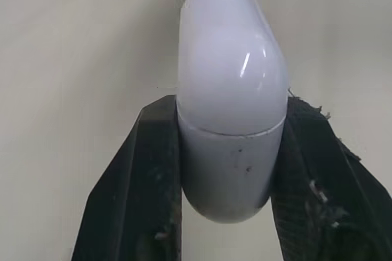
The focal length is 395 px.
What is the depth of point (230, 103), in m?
0.07
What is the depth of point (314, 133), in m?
0.07
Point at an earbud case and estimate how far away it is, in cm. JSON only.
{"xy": [230, 83], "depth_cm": 6.7}
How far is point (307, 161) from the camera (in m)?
0.06
